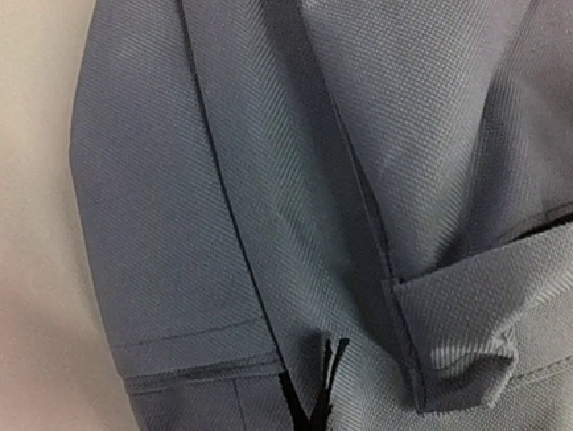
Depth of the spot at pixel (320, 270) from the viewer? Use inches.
approximately 4.6 inches
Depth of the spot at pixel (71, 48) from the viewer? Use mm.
approximately 220 millimeters
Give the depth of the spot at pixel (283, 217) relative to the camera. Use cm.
approximately 11.8 centimeters
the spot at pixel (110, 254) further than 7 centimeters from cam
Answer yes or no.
yes
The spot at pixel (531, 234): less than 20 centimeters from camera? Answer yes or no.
yes
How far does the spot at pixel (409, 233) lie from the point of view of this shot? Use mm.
approximately 101 millimeters
